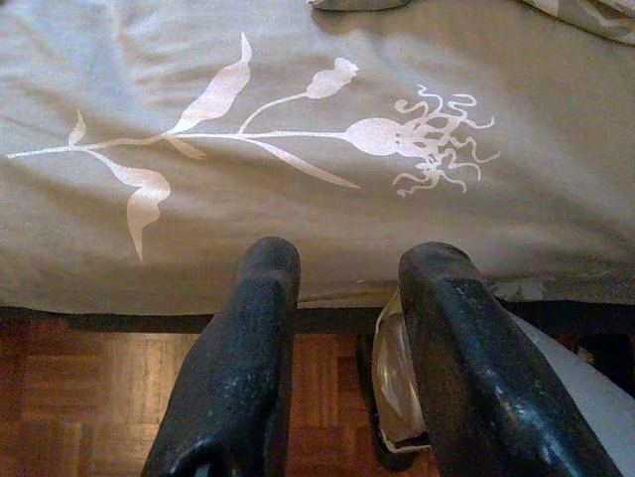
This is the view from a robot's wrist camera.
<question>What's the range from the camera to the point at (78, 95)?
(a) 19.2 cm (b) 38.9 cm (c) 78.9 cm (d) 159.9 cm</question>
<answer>a</answer>
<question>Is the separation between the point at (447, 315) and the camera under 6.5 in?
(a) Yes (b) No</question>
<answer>a</answer>
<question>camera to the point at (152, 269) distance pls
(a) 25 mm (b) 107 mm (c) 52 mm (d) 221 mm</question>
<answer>d</answer>
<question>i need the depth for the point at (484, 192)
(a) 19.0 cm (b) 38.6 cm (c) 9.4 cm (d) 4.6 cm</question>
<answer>a</answer>
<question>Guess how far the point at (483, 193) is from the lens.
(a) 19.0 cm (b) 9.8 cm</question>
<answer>a</answer>
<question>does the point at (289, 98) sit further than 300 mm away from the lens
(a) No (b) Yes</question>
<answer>a</answer>
